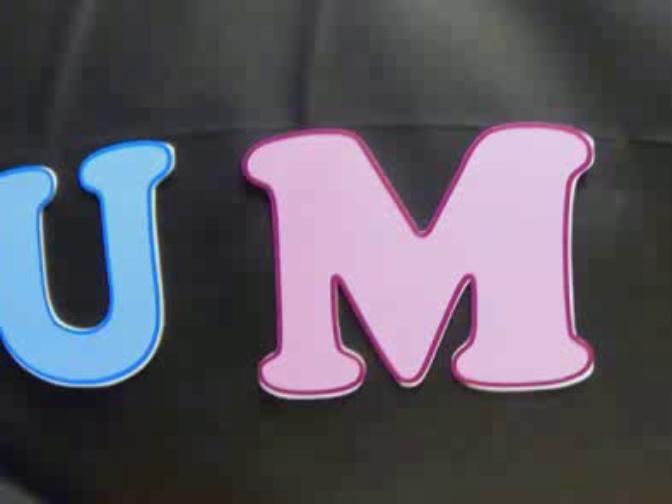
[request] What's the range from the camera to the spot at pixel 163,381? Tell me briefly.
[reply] 629mm from the camera.
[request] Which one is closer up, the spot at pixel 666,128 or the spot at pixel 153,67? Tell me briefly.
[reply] the spot at pixel 666,128
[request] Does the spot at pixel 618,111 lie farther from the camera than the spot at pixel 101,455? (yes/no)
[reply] no
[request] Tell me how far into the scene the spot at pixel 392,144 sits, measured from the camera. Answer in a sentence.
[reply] The spot at pixel 392,144 sits about 524mm away.
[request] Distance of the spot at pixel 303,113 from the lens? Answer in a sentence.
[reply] I'd estimate 537mm.
